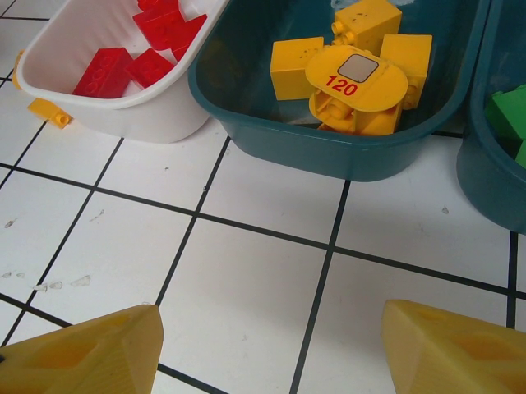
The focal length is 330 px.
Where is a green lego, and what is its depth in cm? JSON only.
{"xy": [506, 107], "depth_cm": 20.2}
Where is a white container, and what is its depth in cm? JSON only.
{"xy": [161, 112], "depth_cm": 22.5}
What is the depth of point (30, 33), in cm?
40.2
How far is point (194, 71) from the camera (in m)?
0.206
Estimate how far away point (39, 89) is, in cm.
23.4
